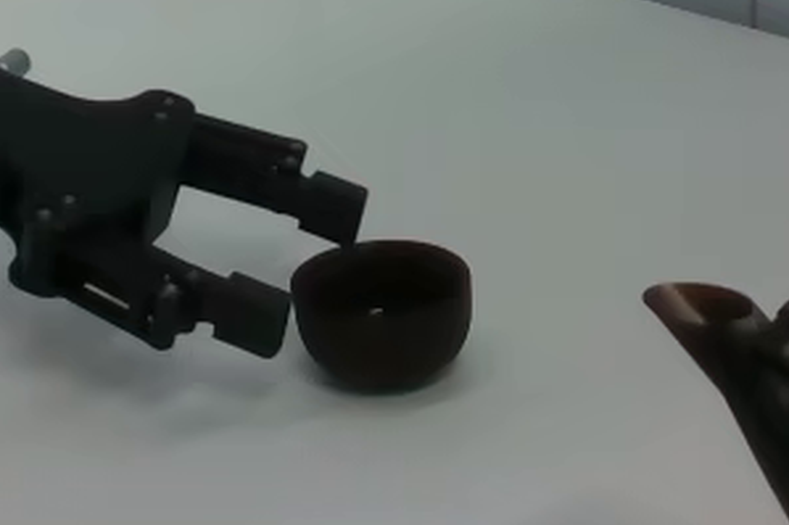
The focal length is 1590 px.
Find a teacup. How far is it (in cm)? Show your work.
Pixel: (383, 320)
Opposite edges: (296, 317), (471, 317)
Span in the image = 471 - 296 = 175 px
Physical span: about 4.9 cm
Distance = focal length * physical span / span in the image = 1590 * 4.9 / 175 = 44.5 cm
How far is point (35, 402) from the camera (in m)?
0.458
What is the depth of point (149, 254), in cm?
43.3
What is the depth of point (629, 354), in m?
0.464
